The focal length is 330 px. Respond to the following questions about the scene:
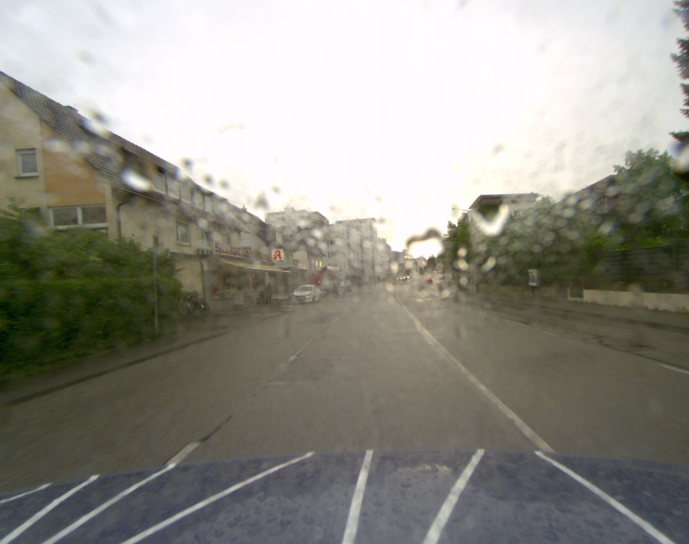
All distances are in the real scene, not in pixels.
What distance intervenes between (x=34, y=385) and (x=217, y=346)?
379 cm

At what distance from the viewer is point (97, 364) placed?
7.79 meters

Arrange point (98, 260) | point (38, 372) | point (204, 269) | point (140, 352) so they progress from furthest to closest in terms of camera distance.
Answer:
point (204, 269)
point (98, 260)
point (140, 352)
point (38, 372)

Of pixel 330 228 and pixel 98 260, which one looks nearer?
pixel 98 260

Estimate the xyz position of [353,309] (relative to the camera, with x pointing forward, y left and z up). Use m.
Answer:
(19.91, -0.63, -2.30)

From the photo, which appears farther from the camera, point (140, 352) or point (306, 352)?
point (140, 352)

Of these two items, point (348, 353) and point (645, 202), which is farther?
point (645, 202)

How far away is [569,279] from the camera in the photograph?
53.8 ft

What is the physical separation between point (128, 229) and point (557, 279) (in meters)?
22.5

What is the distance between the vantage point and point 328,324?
1333 cm

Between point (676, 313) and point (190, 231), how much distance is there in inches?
942

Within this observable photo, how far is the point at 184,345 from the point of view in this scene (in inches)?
372

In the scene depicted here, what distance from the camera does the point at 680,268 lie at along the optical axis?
10785 mm

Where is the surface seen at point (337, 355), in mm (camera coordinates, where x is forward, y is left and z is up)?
(7689, 120, -1961)

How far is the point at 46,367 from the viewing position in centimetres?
708

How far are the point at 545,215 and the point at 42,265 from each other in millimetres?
29781

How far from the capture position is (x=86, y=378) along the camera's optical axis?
21.3 ft

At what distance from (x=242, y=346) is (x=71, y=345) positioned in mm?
3601

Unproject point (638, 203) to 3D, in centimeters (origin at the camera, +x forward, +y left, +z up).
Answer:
(2833, -2710, 631)

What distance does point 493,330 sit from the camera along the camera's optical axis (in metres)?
10.1

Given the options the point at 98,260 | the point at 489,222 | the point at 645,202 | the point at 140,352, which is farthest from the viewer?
the point at 489,222

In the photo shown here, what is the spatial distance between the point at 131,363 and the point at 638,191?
39.8 metres

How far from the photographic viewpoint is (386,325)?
1256 centimetres
